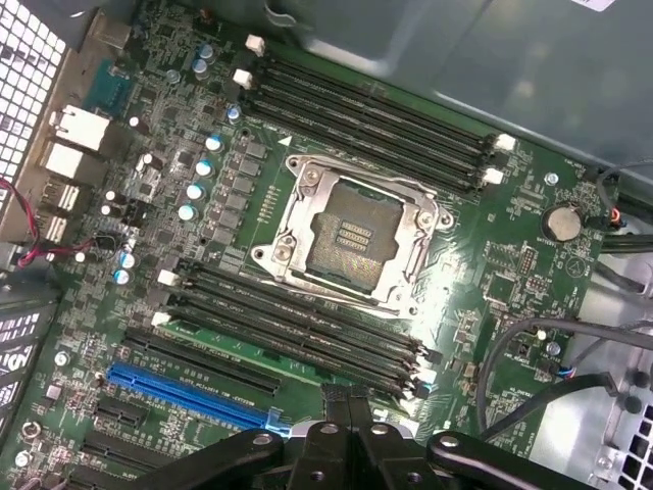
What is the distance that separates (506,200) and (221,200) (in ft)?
0.55

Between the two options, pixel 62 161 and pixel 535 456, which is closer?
pixel 62 161

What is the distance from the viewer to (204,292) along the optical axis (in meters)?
0.22

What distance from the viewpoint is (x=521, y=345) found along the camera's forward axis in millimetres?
227

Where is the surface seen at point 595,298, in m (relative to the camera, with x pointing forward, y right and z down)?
(0.256, 0.174, 0.032)

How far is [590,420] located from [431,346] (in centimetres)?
12.3

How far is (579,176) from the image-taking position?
24.2cm

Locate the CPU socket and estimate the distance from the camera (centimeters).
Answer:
(351, 230), 23.1 centimeters

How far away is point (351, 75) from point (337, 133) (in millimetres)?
36

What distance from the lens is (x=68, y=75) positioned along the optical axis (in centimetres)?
19.7

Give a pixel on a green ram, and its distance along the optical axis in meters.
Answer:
[292, 363], 0.215 meters

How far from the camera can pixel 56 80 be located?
0.19 metres

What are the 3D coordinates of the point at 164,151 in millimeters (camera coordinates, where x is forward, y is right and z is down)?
(229, -92, -56)

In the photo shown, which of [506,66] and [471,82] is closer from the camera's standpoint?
[506,66]

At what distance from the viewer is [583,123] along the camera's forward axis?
206mm

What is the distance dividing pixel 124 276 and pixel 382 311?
5.67 inches

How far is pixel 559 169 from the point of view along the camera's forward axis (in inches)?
9.51

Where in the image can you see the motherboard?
(509, 276)

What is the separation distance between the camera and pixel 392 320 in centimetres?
23.2

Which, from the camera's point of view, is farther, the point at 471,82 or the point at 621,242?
the point at 621,242
